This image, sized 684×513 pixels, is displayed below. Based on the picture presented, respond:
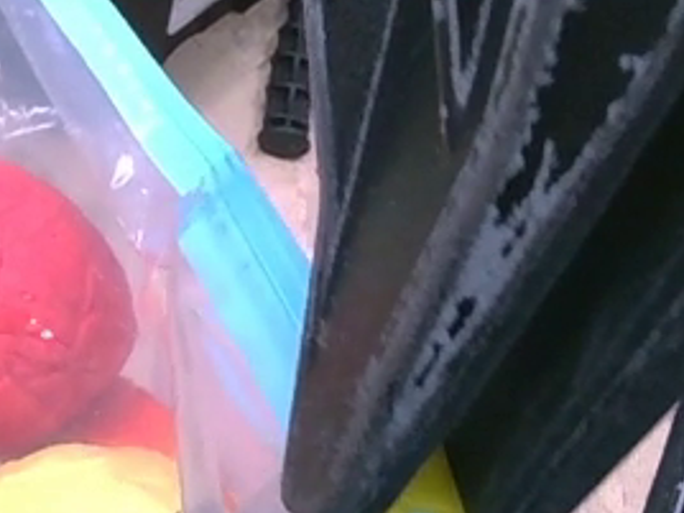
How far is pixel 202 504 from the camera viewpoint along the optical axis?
11.3 cm

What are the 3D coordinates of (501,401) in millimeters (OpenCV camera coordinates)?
(13, 12, 91)

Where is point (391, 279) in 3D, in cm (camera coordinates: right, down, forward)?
(0.4, 0.2, 8.4)

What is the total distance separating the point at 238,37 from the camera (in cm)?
53.1

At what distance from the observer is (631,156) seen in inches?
2.88

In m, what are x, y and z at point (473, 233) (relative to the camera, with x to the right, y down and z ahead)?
(0.009, -0.001, 0.076)

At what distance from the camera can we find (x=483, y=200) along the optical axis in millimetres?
74

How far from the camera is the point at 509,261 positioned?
3.02 inches

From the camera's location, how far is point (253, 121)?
0.50 metres

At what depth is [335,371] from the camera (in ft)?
0.30

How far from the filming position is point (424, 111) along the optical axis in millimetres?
87

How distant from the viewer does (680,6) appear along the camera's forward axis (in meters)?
0.07
